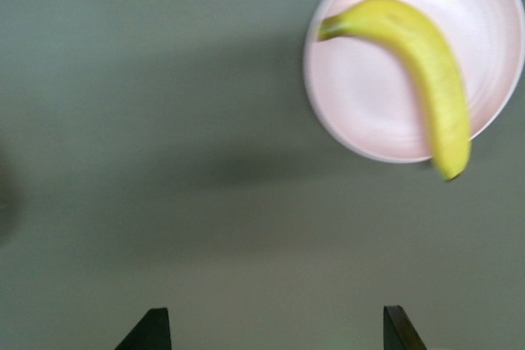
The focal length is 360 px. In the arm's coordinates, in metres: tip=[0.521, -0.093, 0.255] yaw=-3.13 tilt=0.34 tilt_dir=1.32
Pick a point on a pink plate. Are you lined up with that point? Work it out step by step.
Pink plate: at (360, 89)
Where the gripper would land: (308, 134)
Error right in the picture ≈ 0.053 m
Error up in the picture ≈ 0.049 m
Picture right, in the arm's axes = (cos(yaw), sin(yaw)) = (cos(-3.13), sin(-3.13)) = (-1.000, -0.012)
Picture up, in the arm's axes = (-sin(yaw), cos(yaw)) = (0.012, -1.000)
Move = error right × picture right + error up × picture up = 0.053 × (-1.000, -0.012) + 0.049 × (0.012, -1.000) = (-0.052, -0.050) m
New position = tip + move = (0.521, -0.093) + (-0.052, -0.050) = (0.469, -0.143) m
Length of the move = √((-0.052)² + (-0.050)²) = 0.072 m
Lined up (within 0.02 m)? 0.072 ≥ 0.02, so no
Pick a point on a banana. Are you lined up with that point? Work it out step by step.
Banana: at (387, 22)
Where the gripper would land: (308, 134)
Error right in the picture ≈ 0.070 m
Error up in the picture ≈ 0.113 m
Picture right, in the arm's axes = (cos(yaw), sin(yaw)) = (cos(-3.13), sin(-3.13)) = (-1.000, -0.012)
Picture up, in the arm's axes = (-sin(yaw), cos(yaw)) = (0.012, -1.000)
Move = error right × picture right + error up × picture up = 0.070 × (-1.000, -0.012) + 0.113 × (0.012, -1.000) = (-0.069, -0.114) m
New position = tip + move = (0.521, -0.093) + (-0.069, -0.114) = (0.452, -0.207) m
Length of the move = √((-0.069)² + (-0.114)²) = 0.133 m
Lined up (within 0.02 m)? 0.133 ≥ 0.02, so no
